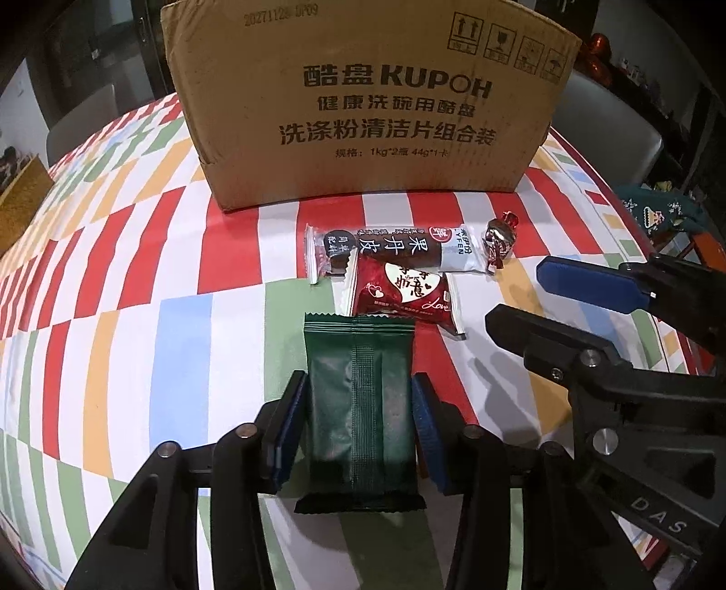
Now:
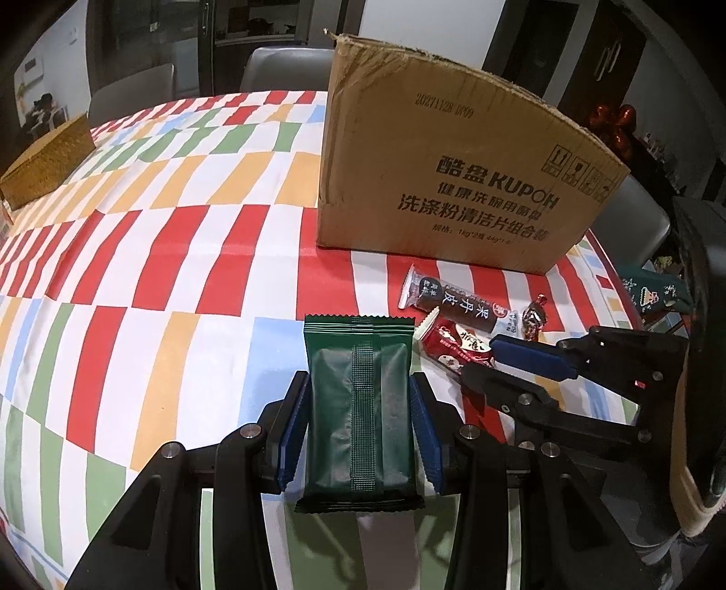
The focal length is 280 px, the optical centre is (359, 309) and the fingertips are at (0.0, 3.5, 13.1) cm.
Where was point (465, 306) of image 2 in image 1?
[393, 246]
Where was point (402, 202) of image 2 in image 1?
[283, 135]
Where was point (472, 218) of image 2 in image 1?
[380, 131]
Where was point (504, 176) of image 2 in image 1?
[398, 67]
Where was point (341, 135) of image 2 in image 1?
[189, 92]
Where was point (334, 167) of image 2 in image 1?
[197, 125]
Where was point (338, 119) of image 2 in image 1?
[180, 78]
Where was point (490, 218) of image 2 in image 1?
[405, 126]
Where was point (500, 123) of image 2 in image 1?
[357, 7]
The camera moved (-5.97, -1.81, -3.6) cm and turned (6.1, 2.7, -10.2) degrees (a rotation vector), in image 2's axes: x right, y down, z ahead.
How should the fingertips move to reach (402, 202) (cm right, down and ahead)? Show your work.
Match in image 1: (283, 135)
Lens distortion: too large to triangulate
Depth ~ 17.3 cm
Right of the camera ~ 2.8 cm
Down from the camera ~ -7.0 cm
From the fingertips = (right, down, depth) - fingertips = (2.8, -7.0, 17.3) - (0.0, 3.5, 13.1) = (2.8, -10.5, 4.2) cm
Would closing now pinch that exact spot? no
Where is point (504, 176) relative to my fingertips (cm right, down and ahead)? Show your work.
Match in image 1: (398, 67)
Lens distortion: too large to triangulate
Depth ~ 14.9 cm
Right of the camera ~ 9.4 cm
Down from the camera ~ -8.6 cm
From the fingertips = (right, down, depth) - fingertips = (9.4, -8.6, 14.9) - (0.0, 3.5, 13.1) = (9.4, -12.1, 1.8) cm
Would closing now pinch that exact spot? no
